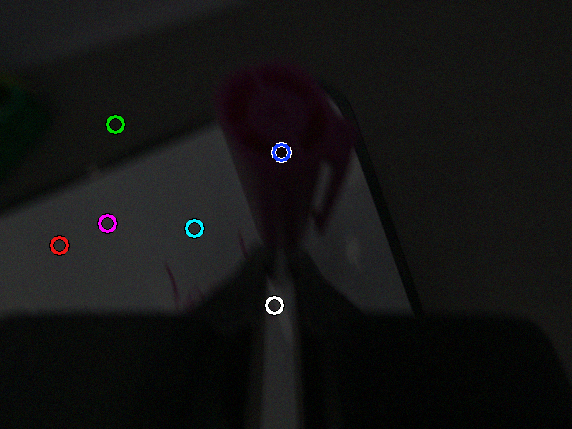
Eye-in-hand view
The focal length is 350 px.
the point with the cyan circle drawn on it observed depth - 188 millimetres
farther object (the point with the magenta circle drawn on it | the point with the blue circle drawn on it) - the point with the magenta circle drawn on it
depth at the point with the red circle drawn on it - 197 millimetres
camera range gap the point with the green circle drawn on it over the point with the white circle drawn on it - 275 millimetres
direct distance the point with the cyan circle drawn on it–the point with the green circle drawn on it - 357 millimetres
